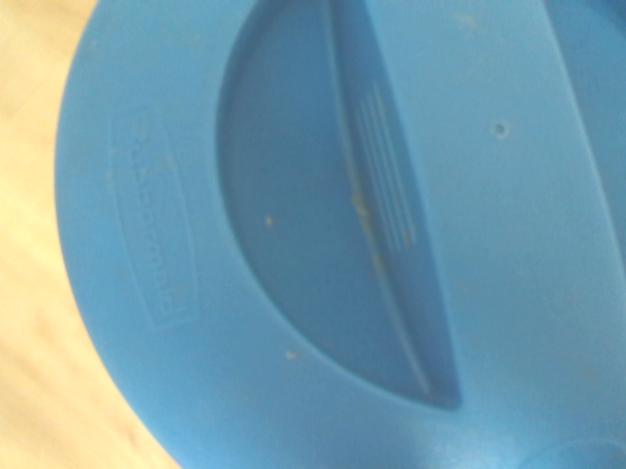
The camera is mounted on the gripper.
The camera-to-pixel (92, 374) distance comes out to 411 mm.
